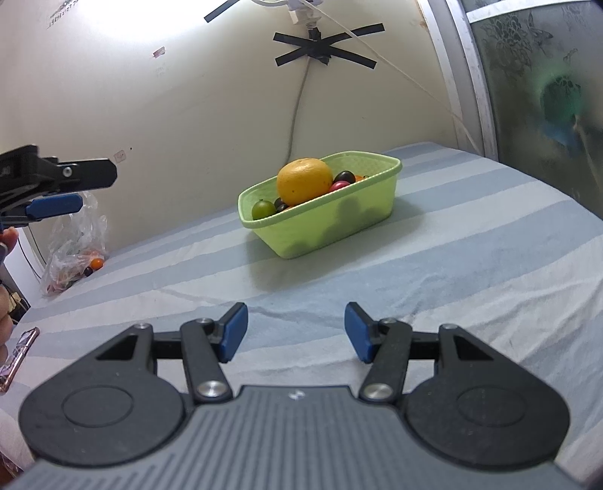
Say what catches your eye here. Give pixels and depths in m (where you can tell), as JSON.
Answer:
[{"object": "phone", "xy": [19, 358]}, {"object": "light green basket", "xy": [338, 222], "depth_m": 0.263}, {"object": "clear plastic bag", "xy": [75, 249]}, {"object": "big yellow-orange citrus", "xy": [304, 181], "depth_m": 0.291}, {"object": "green fruit", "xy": [262, 208], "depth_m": 0.315}]

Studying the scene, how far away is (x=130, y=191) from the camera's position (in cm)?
59.8

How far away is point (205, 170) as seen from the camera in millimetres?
576

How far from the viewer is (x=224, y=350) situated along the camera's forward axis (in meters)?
0.091

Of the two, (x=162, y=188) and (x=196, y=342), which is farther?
(x=162, y=188)

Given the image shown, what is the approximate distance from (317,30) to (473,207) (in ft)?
1.469

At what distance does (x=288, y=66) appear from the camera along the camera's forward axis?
0.475m

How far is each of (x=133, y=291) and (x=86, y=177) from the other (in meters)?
0.289

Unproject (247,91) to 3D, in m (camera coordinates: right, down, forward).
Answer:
(-0.091, -0.301, 0.500)

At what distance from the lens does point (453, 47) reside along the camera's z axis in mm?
393

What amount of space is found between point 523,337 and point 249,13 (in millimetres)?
635

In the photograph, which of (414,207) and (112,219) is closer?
(414,207)

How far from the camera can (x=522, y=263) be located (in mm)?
152

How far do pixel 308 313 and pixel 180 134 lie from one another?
0.508 m

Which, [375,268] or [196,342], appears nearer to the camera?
[196,342]

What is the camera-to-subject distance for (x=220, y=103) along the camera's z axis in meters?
0.512

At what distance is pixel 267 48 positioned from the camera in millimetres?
458

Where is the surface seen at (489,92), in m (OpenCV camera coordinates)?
(0.384, -0.294, 0.393)
